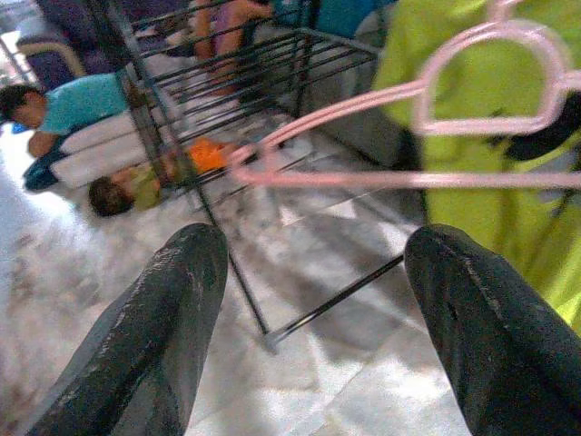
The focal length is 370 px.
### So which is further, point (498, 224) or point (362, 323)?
point (362, 323)

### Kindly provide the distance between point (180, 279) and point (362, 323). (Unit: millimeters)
890 mm

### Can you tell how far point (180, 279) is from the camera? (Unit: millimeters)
70 mm

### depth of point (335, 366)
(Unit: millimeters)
836 mm

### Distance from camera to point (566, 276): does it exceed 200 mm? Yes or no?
yes

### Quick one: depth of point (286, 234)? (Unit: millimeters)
1152 mm

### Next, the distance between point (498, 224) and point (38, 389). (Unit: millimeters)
1037 mm

